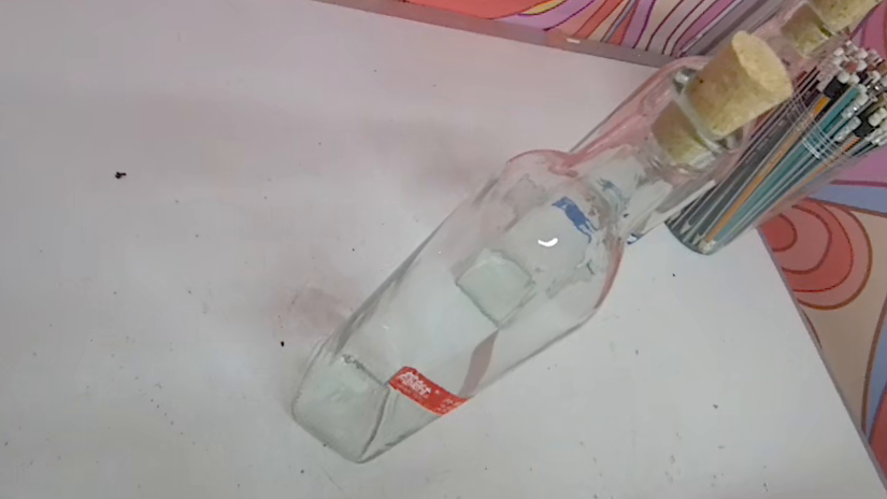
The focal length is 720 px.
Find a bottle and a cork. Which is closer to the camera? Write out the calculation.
Bottle: pixel (504, 281), depth ~ 26.1 cm
Cork: pixel (741, 84), depth ~ 19.7 cm
Depths: 19.7 < 26.1
Closer: cork
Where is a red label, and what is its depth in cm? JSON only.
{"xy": [411, 384], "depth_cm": 31.2}
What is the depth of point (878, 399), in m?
0.698
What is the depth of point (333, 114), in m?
0.503
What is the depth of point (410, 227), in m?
0.488
